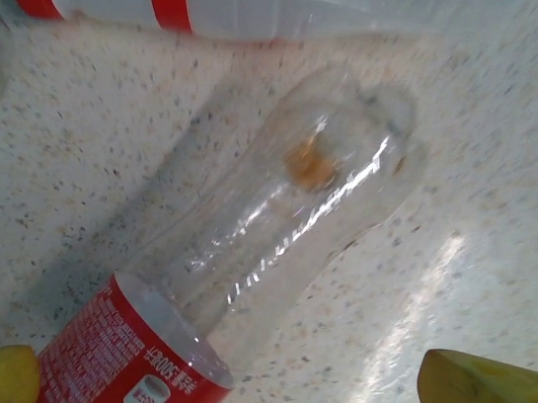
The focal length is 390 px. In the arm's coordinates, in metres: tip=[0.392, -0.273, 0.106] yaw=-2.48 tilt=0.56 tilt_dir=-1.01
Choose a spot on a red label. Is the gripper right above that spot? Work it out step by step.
Red label: at (121, 401)
Spot straight below the gripper: (216, 318)
Offset right in the image ~ -0.030 m
Offset up in the image ~ -0.016 m
Image right, in the arm's axes = (cos(yaw), sin(yaw)) = (cos(-2.48), sin(-2.48)) = (-0.789, -0.614)
Image up, in the arm's axes = (-sin(yaw), cos(yaw)) = (0.614, -0.789)
Move = offset right * image right + offset up * image up = -0.030 * (-0.789, -0.614) + (-0.016) * (0.614, -0.789) = (0.014, 0.031) m
New position = tip + move = (0.392, -0.273) + (0.014, 0.031) = (0.406, -0.242) m
Distance to move = sqrt(0.014**2 + 0.031**2) = 0.034 m
Lined up (within 0.02 m)? 0.034 >= 0.02, so no
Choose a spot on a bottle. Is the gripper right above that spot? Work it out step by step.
Bottle: at (177, 327)
Spot straight below the gripper: (216, 318)
Offset right in the image ~ -0.015 m
Offset up in the image ~ 0.004 m
Image right, in the arm's axes = (cos(yaw), sin(yaw)) = (cos(-2.48), sin(-2.48)) = (-0.789, -0.614)
Image up, in the arm's axes = (-sin(yaw), cos(yaw)) = (0.614, -0.789)
Move = offset right * image right + offset up * image up = -0.015 * (-0.789, -0.614) + 0.004 * (0.614, -0.789) = (0.014, 0.006) m
New position = tip + move = (0.392, -0.273) + (0.014, 0.006) = (0.406, -0.267) m
Distance to move = sqrt(0.014**2 + 0.006**2) = 0.015 m
Lined up (within 0.02 m)? 0.015 < 0.02, so yes
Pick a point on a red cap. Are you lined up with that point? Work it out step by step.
Red cap: at (40, 11)
Spot straight below the gripper: (216, 318)
Offset right in the image ~ -0.079 m
Offset up in the image ~ 0.136 m
Image right, in the arm's axes = (cos(yaw), sin(yaw)) = (cos(-2.48), sin(-2.48)) = (-0.789, -0.614)
Image up, in the arm's axes = (-sin(yaw), cos(yaw)) = (0.614, -0.789)
Move = offset right * image right + offset up * image up = -0.079 * (-0.789, -0.614) + 0.136 * (0.614, -0.789) = (0.146, -0.059) m
New position = tip + move = (0.392, -0.273) + (0.146, -0.059) = (0.538, -0.332) m
Distance to move = sqrt(0.146**2 + (-0.059)**2) = 0.157 m
Lined up (within 0.02 m)? 0.157 >= 0.02, so no
